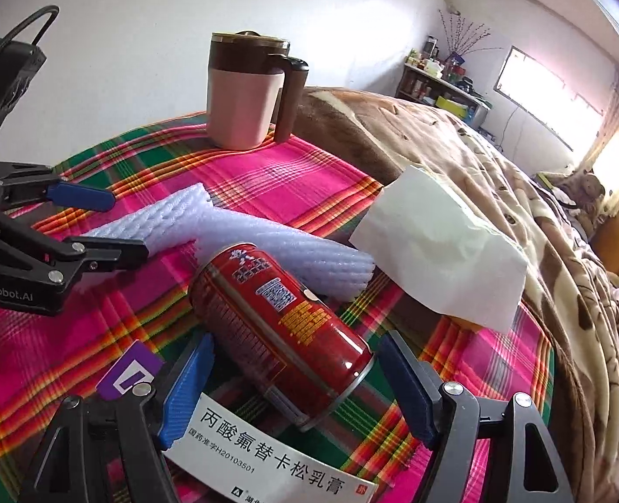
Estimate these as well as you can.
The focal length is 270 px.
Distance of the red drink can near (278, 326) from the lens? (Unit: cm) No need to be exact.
about 10 centimetres
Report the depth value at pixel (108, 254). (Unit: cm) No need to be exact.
about 11 centimetres
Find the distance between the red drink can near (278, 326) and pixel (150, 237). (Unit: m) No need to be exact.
about 0.10 metres
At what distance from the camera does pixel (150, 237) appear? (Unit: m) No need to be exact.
about 0.14 metres
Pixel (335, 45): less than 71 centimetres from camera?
no
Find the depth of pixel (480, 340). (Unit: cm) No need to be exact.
about 20 centimetres
